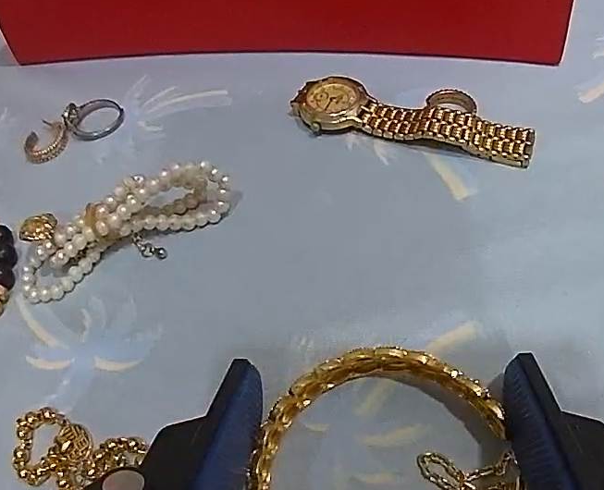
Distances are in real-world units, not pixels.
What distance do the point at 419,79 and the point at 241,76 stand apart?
0.065 m

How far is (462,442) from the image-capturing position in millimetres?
116

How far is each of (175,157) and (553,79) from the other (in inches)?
5.27

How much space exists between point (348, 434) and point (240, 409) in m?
0.027

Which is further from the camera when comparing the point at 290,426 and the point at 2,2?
the point at 2,2

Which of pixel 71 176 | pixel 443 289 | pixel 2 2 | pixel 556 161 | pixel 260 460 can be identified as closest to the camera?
pixel 260 460

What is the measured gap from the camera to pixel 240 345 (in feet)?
0.456

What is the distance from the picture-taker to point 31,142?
0.653ft

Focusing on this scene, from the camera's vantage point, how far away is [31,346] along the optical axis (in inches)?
5.79

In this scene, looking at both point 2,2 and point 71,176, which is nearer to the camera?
point 71,176

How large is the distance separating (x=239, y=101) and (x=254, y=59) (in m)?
0.025

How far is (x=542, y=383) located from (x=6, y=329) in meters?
0.142

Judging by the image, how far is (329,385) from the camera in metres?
0.128

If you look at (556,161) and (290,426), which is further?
(556,161)

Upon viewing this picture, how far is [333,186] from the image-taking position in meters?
0.167

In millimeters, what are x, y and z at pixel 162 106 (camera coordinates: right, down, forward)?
(-52, -50, 202)

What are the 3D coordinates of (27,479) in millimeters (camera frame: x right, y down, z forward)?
(-70, 58, 123)

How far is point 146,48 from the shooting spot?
222 millimetres

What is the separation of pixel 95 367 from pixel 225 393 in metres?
0.050

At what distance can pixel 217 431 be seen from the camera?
9.6cm

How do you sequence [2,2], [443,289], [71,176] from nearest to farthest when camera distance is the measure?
1. [443,289]
2. [71,176]
3. [2,2]

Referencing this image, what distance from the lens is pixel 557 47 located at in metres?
0.182

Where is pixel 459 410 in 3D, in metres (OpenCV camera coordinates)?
(0.034, 0.037, 0.121)
